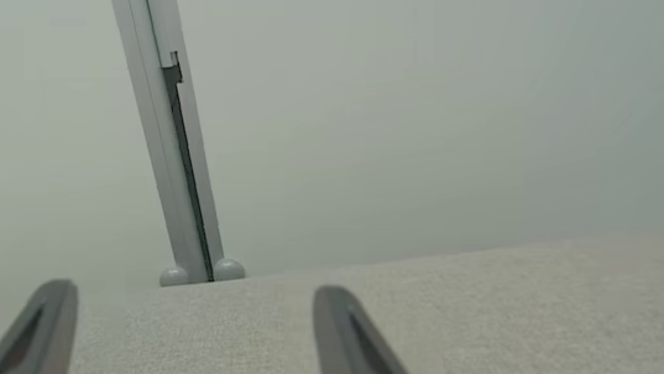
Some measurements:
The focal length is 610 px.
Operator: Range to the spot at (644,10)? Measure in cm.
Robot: Depth: 67.6 cm.
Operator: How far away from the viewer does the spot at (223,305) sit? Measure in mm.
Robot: I'd estimate 411 mm.
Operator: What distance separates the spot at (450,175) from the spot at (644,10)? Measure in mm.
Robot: Straight line: 234 mm.
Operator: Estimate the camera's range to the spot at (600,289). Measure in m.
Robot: Somewhere near 0.397 m.
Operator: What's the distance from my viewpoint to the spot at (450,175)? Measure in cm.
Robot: It's roughly 72.1 cm from the lens.
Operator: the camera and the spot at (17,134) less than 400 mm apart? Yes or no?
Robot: No
